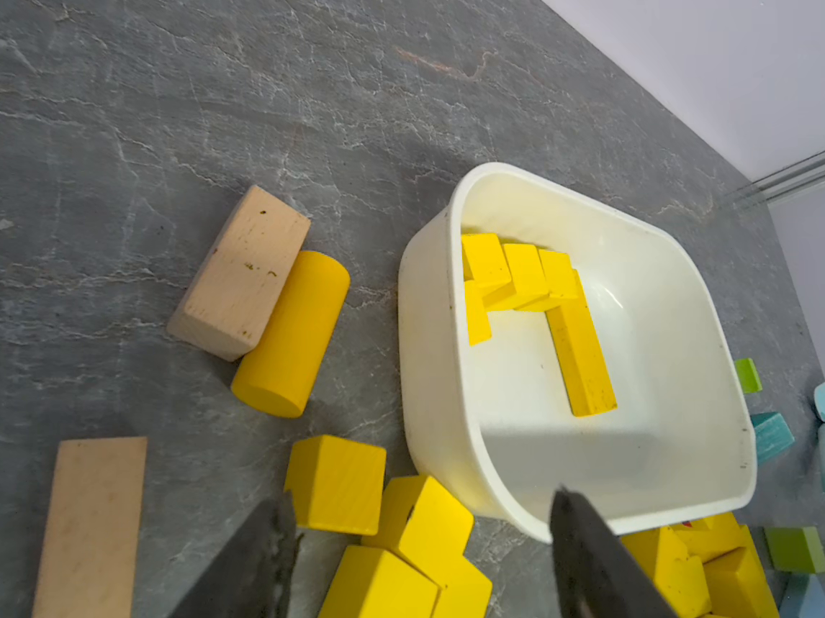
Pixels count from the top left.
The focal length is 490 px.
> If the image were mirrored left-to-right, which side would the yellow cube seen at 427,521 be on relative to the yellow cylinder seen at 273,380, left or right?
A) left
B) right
A
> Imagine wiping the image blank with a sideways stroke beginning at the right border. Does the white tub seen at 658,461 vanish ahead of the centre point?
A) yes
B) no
A
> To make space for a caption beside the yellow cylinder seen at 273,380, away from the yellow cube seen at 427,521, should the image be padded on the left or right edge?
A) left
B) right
A
